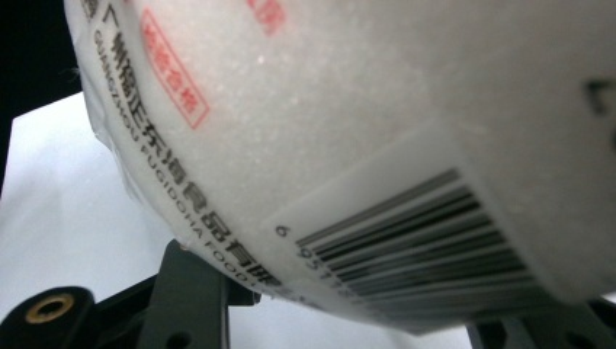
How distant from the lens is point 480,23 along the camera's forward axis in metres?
0.034

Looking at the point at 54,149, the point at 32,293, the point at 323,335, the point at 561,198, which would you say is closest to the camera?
the point at 561,198

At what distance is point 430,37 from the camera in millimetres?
36

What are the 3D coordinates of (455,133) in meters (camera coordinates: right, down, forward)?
(0.018, -0.005, 0.038)

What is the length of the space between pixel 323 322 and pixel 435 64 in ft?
0.398

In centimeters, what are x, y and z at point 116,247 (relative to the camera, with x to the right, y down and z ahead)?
(-10.7, 4.2, 17.7)

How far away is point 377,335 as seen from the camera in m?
0.125

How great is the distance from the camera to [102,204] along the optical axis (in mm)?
202

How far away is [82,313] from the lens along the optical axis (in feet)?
0.201

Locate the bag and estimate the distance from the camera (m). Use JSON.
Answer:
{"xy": [327, 146], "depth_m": 0.045}

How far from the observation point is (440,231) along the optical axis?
4.4 centimetres

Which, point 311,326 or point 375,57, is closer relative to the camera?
point 375,57

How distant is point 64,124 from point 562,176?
0.346 meters

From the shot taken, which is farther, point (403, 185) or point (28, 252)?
point (28, 252)

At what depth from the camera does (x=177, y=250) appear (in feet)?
0.242

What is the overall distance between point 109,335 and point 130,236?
5.13 inches

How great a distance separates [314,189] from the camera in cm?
4.8

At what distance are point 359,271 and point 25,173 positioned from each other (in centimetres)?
29.2
